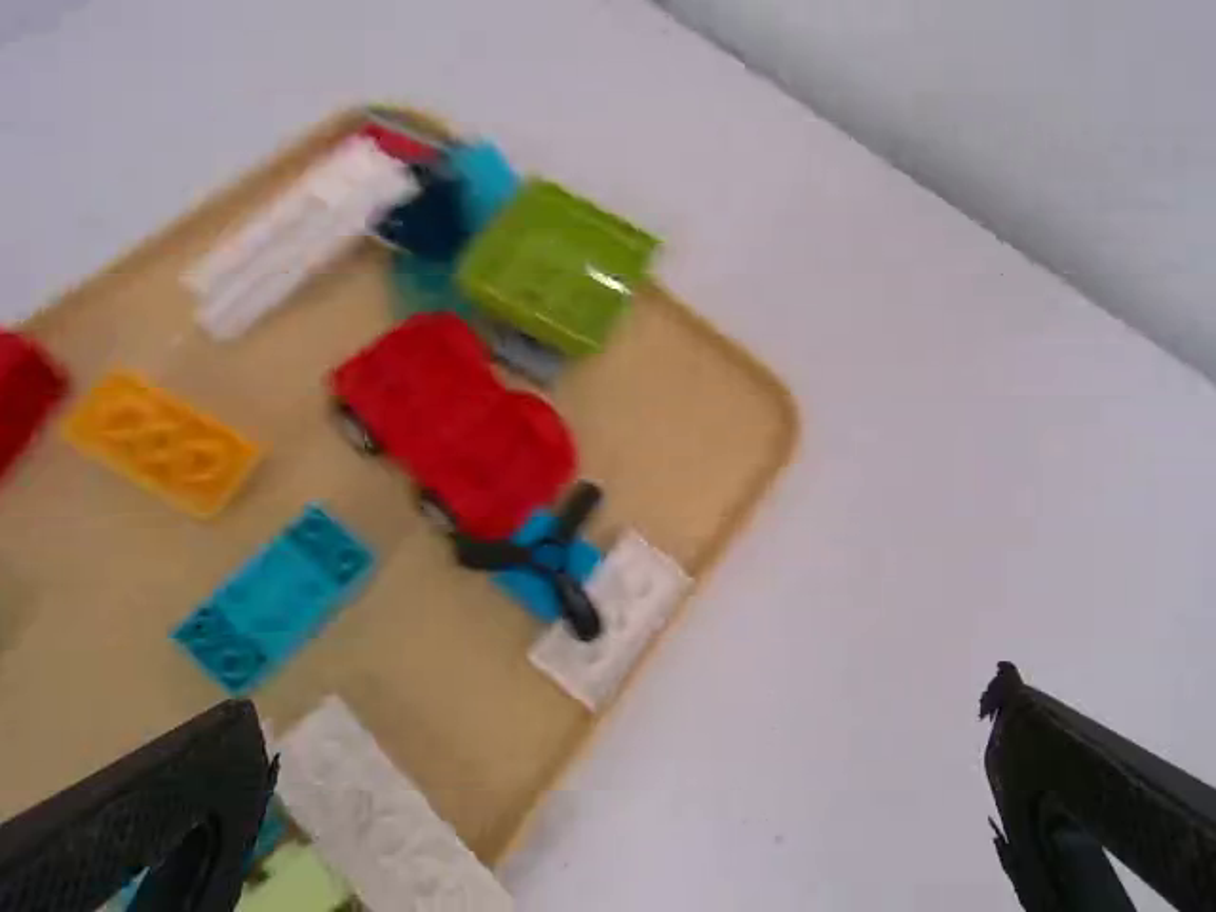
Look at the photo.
distance the orange brick @ (x=162, y=443) and the tray @ (x=665, y=390)
I need it in cm.
about 20.1 centimeters

Planning a pinch grasp on the orange brick @ (x=162, y=443): how wide is it, in cm?
about 3.4 centimeters

Length of the orange brick @ (x=162, y=443) (longest side), in cm?
about 6.7 centimeters

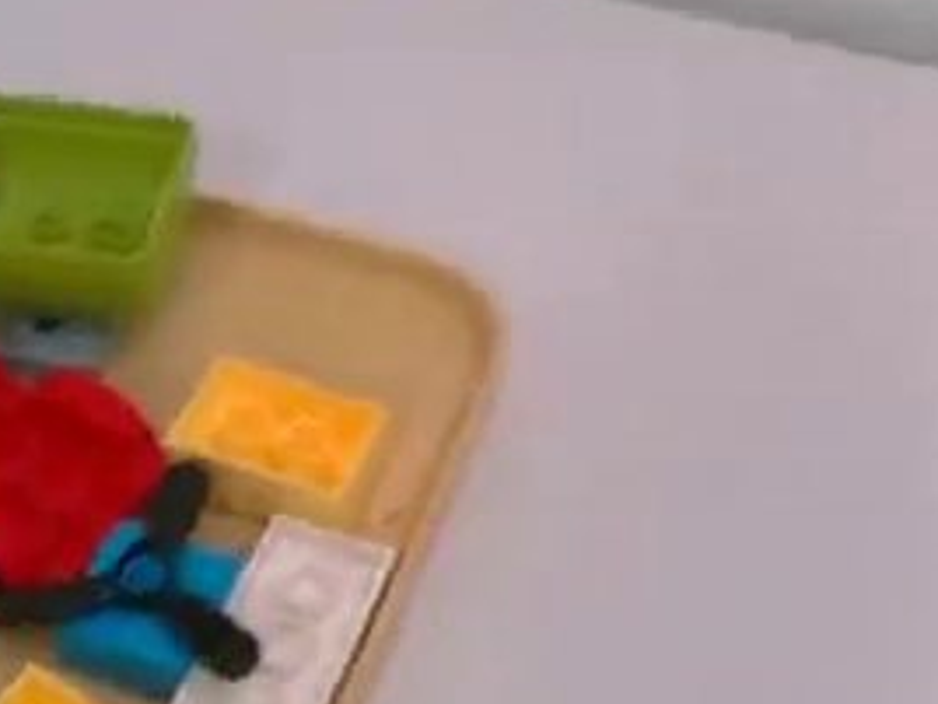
distance the white block @ (x=274, y=649) and the small yellow block @ (x=274, y=432)
I need it in cm.
about 5.7 centimeters

Planning a pinch grasp on the small yellow block @ (x=274, y=432): how wide is it, in cm?
about 4.9 centimeters

